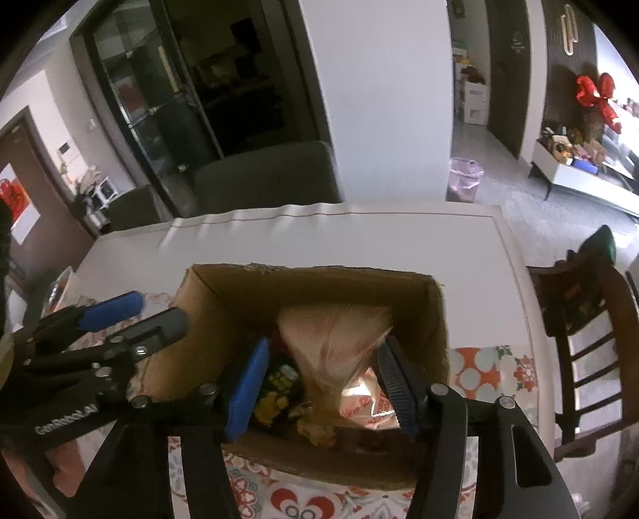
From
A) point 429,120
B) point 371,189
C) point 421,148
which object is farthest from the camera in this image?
point 371,189

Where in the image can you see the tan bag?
(340, 339)

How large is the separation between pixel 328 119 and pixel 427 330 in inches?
44.18

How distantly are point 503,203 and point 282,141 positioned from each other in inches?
63.82

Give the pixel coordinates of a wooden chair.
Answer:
[587, 319]

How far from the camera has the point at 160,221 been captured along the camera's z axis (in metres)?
0.631

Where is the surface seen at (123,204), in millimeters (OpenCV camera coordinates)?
(-727, -257, 647)

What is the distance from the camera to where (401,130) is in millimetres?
979

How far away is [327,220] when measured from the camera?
46.2 centimetres

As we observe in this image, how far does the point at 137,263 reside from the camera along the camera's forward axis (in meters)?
0.529

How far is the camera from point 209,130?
3.882 feet

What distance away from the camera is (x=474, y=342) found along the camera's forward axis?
0.267m

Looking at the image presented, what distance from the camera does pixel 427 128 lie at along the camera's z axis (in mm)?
938

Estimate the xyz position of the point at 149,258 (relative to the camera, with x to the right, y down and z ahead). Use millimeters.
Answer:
(-454, -44, 526)

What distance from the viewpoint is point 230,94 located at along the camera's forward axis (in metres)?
2.189

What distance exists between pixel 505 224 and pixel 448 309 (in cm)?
23.7

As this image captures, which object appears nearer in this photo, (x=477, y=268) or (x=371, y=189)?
(x=477, y=268)

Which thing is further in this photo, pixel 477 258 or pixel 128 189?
pixel 128 189
